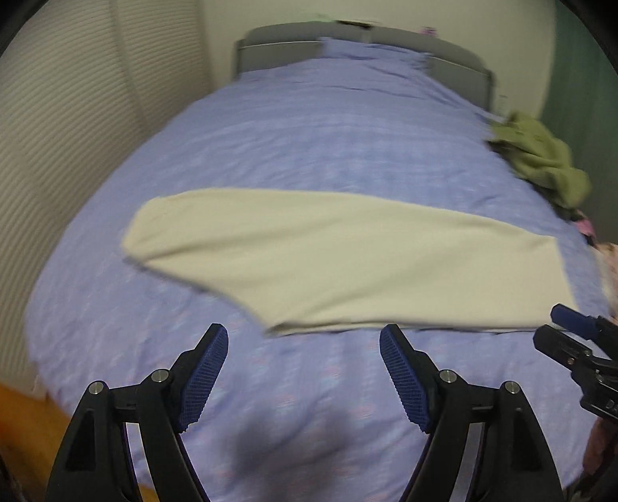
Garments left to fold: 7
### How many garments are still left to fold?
7 garments

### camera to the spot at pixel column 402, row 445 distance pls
It's about 0.21 meters away.

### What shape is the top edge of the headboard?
Gently curved, like an arch

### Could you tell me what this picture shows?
A cream-colored piece of fabric, possibly pants, lies on a bed with a bluish-purple cover, with black gripper fingers in the foreground.

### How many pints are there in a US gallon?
8 pints

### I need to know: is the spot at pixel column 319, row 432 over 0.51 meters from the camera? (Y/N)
N

